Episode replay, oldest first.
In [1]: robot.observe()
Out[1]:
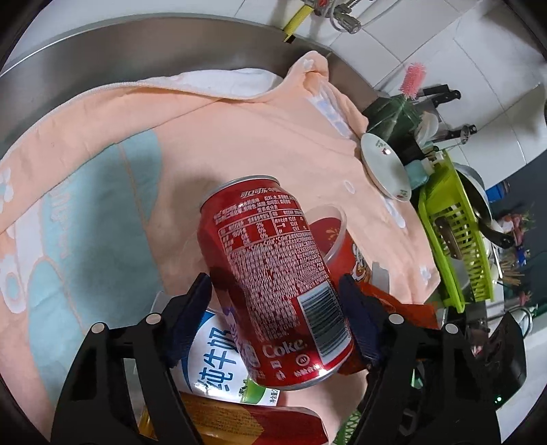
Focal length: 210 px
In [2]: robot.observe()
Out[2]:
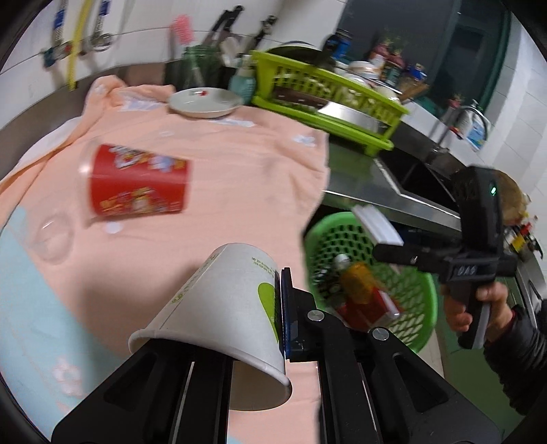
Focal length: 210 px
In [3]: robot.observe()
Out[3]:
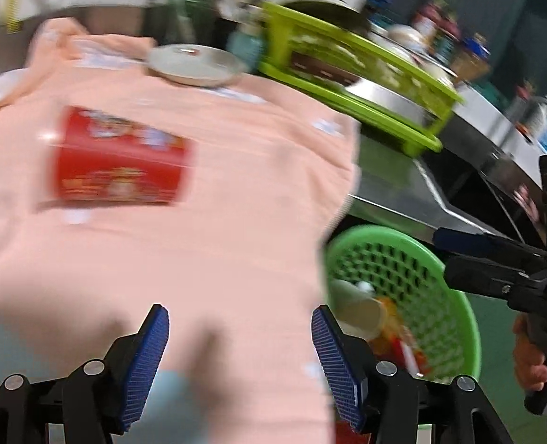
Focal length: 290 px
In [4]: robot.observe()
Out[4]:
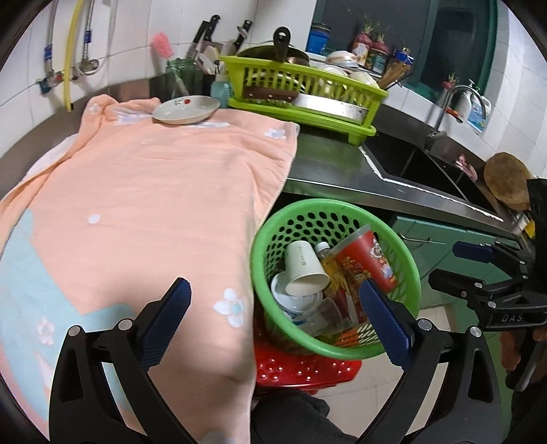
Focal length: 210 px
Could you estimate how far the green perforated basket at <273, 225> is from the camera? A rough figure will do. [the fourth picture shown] About 31 cm
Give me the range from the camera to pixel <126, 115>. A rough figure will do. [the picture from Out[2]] About 36 cm
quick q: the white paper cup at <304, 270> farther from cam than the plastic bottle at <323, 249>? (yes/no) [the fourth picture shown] No
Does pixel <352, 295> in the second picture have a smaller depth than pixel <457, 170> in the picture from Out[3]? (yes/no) Yes
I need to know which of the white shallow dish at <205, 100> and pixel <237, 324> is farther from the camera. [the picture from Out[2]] The white shallow dish at <205, 100>
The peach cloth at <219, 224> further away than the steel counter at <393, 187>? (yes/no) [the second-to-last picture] No
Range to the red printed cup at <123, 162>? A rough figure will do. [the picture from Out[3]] About 18 cm
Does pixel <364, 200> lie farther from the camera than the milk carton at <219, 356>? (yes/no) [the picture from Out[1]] Yes
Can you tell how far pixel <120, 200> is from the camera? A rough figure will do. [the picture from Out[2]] About 16 cm
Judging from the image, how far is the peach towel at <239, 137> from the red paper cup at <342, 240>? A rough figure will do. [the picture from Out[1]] About 19 cm
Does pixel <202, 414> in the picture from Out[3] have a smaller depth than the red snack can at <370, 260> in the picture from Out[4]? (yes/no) Yes
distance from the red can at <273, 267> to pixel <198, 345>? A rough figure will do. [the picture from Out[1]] About 8 cm
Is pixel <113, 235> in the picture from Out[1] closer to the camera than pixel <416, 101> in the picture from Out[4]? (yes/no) Yes
